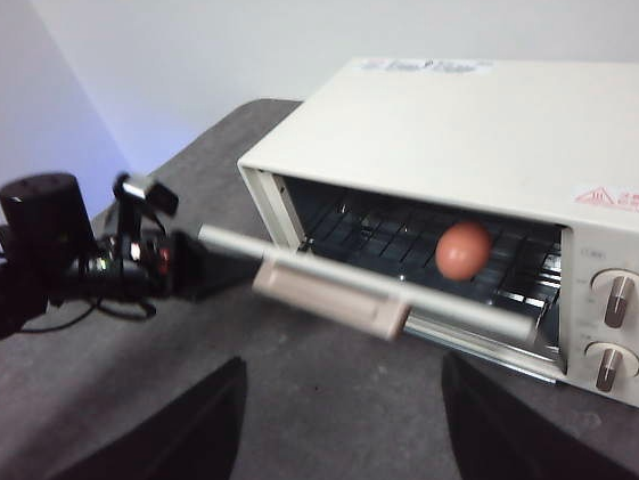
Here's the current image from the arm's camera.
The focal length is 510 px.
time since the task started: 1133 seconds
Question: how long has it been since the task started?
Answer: 1133 seconds

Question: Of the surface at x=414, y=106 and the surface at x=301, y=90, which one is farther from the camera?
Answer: surface at x=301, y=90

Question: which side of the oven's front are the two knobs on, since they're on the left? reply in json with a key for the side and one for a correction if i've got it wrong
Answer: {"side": "right", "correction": "the knobs are on the right side of the oven's front, not the left"}

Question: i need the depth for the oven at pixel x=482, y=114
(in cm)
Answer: 41.9

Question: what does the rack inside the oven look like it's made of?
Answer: it looks like it's made of metal.

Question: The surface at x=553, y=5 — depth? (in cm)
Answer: 64.2

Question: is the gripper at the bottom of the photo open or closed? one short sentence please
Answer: the gripper is open.

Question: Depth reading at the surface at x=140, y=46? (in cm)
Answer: 122.3

